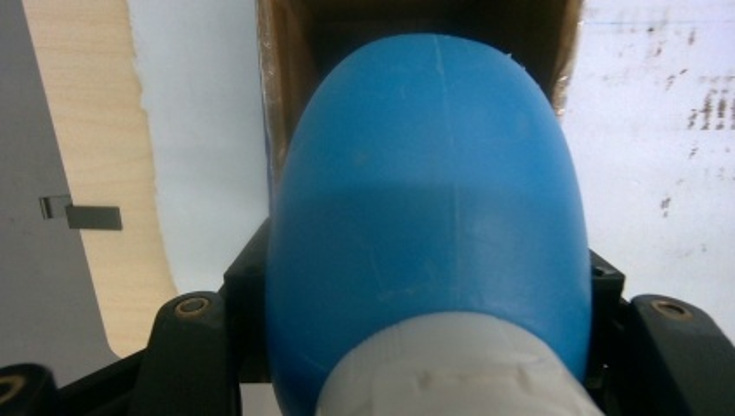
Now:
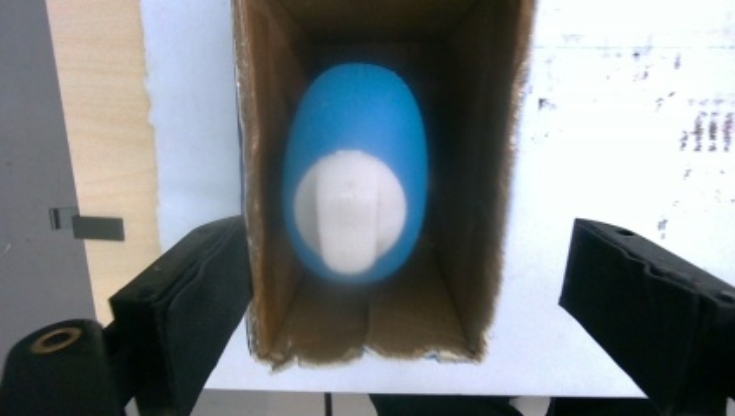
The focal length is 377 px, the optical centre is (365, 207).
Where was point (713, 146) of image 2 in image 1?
[720, 124]
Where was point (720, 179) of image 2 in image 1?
[724, 157]
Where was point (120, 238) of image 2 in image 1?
[118, 227]
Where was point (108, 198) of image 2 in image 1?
[102, 187]
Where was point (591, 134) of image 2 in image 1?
[601, 113]
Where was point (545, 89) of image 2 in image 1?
hidden
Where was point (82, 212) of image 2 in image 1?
[75, 201]
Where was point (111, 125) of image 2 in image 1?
[100, 110]
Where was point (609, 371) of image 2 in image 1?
hidden
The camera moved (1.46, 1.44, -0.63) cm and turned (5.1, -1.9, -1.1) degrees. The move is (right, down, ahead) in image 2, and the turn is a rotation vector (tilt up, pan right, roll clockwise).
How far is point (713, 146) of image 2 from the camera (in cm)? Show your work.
Same point in image 1: (720, 124)
Lens distortion: small
Corrected for the turn = (720, 124) rotated by (-5.1, 1.9, 1.1) degrees = (740, 164)
Disparity in x = 740 - 713 = 27 px
Pixels from centre = 740 - 365 = 375 px
Depth = (focal length · move right - pixels from centre · move ahead) / disparity = (377 · 1.46 - 375 · (-0.63)) / 27 = (550.42 - (-236.25)) / 27 = 786.67 / 27 = 29.1 cm
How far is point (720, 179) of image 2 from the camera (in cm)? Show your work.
Same point in image 1: (724, 157)
Lens distortion: small
Corrected for the turn = (724, 157) rotated by (-5.1, 1.9, 1.1) degrees = (747, 197)
Disparity in x = 747 - 720 = 27 px
Pixels from centre = 747 - 365 = 382 px
Depth = (focal length · move right - pixels from centre · move ahead) / disparity = (377 · 1.46 - 382 · (-0.63)) / 27 = (550.42 - (-240.66)) / 27 = 791.08 / 27 = 29.3 cm
